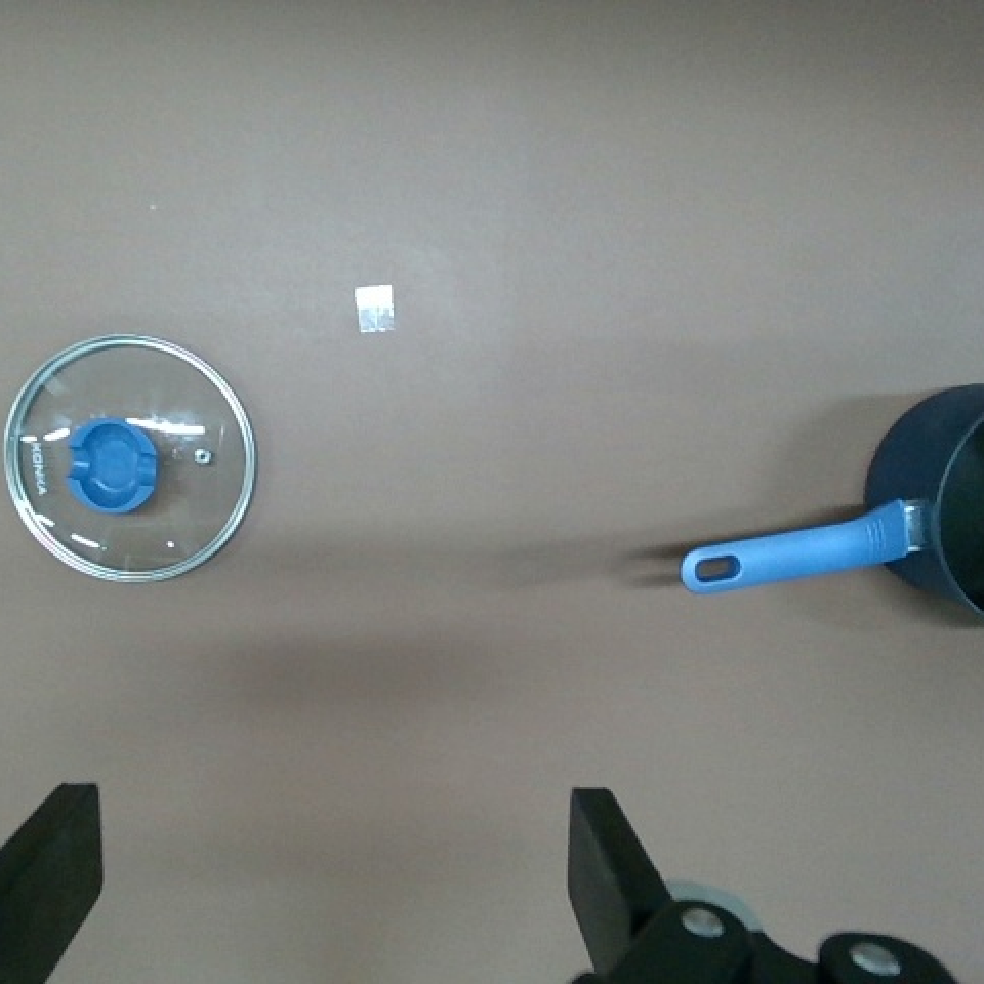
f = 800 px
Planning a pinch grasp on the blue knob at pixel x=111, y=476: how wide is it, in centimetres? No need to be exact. about 5 centimetres
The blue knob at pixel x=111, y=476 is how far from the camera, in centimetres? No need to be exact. about 51 centimetres
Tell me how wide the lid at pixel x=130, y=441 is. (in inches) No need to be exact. about 7 inches
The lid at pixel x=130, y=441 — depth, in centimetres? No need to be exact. about 51 centimetres
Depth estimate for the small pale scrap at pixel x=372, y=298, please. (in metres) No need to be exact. about 0.55 metres
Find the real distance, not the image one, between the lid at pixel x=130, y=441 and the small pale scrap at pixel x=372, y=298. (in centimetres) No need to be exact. about 19 centimetres
